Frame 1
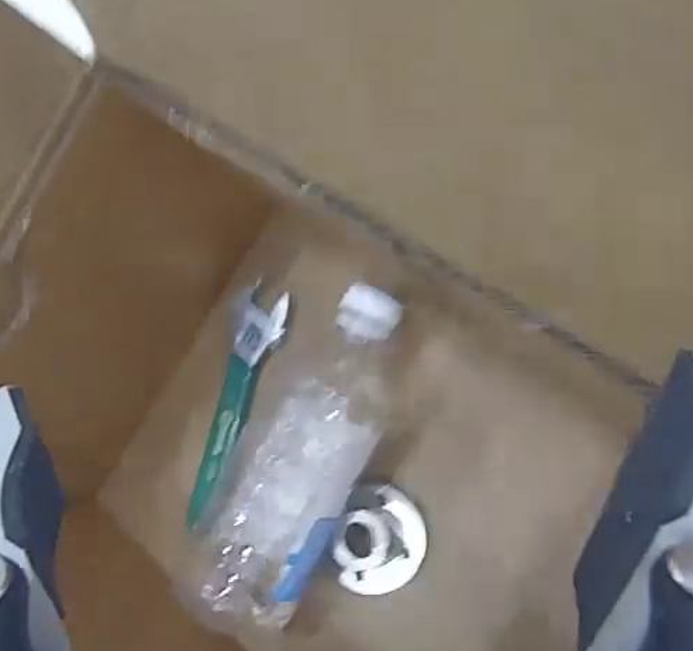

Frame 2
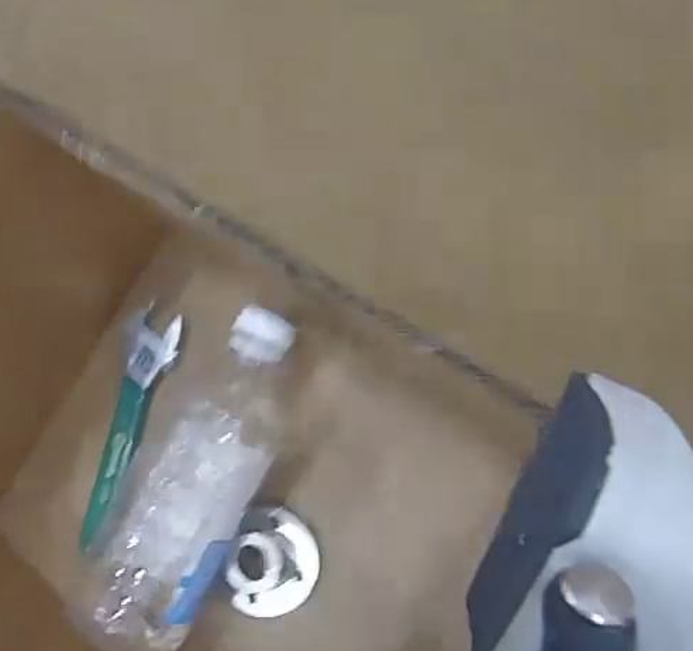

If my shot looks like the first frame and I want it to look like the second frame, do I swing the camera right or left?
Right.

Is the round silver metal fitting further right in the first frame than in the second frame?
Yes.

